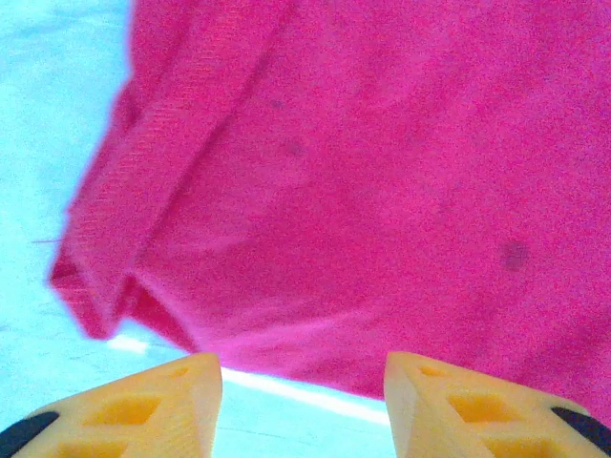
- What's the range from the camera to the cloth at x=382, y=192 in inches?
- 6.2 inches
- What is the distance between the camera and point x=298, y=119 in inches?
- 5.9 inches
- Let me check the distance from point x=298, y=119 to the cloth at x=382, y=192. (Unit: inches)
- 1.8 inches
